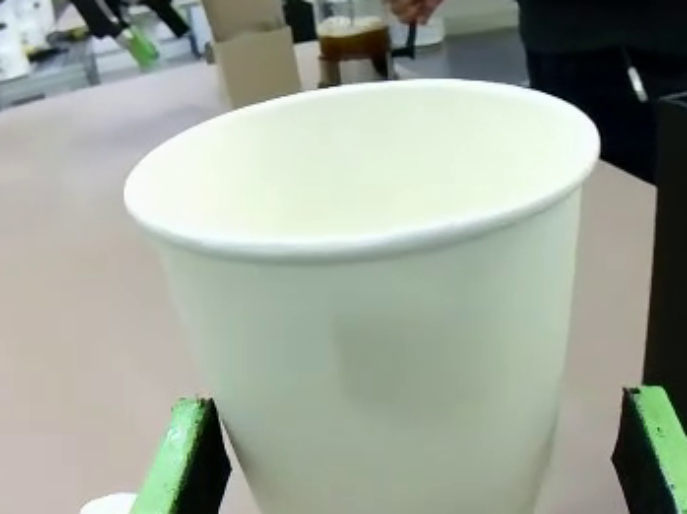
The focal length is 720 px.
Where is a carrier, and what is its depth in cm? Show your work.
Position in the image: (239, 8)
Opposite edges: (207, 17), (280, 0)
Apparent size = √((280 − 207)² + (17 − 0)²) = 75 px
Physical size ≈ 9.0 cm
Distance from the camera = focal length × physical size ÷ apparent size = 720 × 9.0 ÷ 75 = 86.4 cm
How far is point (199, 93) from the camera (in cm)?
92.2
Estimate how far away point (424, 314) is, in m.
0.09
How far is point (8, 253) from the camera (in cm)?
51.7
